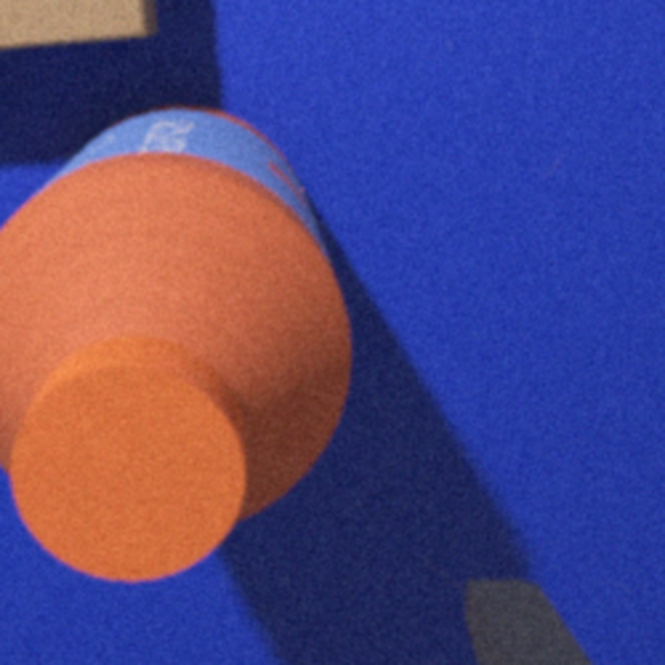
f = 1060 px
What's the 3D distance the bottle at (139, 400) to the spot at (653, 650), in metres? 0.252 metres.
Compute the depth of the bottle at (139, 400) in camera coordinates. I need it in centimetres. 13.2 centimetres.
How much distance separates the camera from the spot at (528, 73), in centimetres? 27.8 centimetres.
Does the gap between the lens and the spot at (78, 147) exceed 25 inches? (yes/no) No.
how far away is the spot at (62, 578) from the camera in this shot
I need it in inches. 12.2 inches.
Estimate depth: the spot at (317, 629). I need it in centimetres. 32.1 centimetres.
